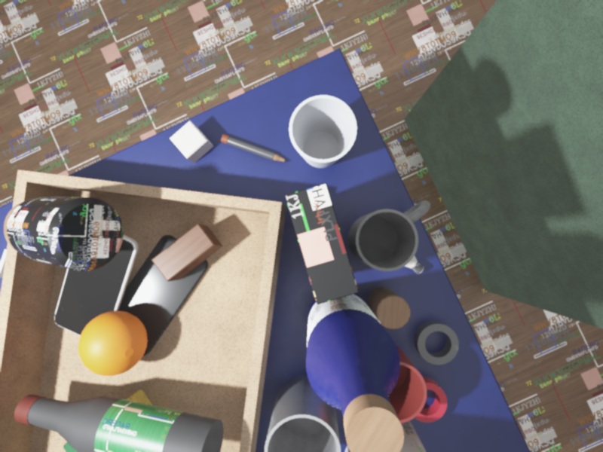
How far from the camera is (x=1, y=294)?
44.5 cm

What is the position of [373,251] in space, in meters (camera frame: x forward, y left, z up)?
(0.504, -0.091, -0.032)

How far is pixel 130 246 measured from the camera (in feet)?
1.517

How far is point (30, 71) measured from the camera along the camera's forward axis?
131.9cm

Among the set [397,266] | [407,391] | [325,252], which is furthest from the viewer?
[407,391]

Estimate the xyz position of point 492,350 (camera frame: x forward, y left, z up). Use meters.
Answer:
(1.253, -0.603, -0.394)

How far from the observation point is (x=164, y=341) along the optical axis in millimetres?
510

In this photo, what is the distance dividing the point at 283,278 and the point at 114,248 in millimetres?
203

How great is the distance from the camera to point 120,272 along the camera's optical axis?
0.472 metres

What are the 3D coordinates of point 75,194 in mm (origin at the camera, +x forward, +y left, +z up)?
(518, 294, 41)

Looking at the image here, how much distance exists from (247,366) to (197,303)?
103 millimetres

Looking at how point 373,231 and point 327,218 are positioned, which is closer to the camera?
point 327,218

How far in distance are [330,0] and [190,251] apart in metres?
1.154

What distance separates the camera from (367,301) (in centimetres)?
50.5

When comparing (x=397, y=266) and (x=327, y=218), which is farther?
(x=397, y=266)

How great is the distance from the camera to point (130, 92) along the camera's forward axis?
4.287 ft

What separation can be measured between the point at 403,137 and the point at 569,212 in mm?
657

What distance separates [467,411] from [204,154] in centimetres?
46.8

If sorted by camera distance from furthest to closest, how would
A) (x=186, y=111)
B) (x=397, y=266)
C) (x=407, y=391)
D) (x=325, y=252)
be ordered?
(x=186, y=111)
(x=407, y=391)
(x=397, y=266)
(x=325, y=252)

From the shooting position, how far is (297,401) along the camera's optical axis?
0.430 metres

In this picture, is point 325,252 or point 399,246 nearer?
point 325,252

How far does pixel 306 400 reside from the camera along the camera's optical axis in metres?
0.431

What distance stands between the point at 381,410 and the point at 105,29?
1504 mm
